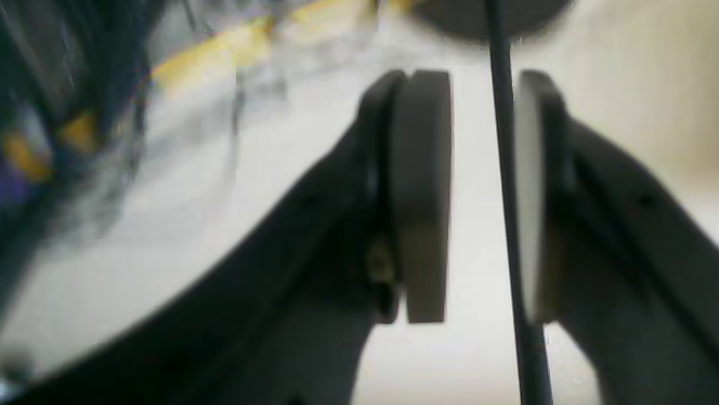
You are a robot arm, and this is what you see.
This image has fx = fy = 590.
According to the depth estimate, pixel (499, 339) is 139 centimeters from the camera.
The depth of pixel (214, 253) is 119 centimeters.
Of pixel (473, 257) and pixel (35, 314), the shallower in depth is pixel (473, 257).
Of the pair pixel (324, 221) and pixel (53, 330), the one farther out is pixel (53, 330).
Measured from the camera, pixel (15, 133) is 48 centimeters away.
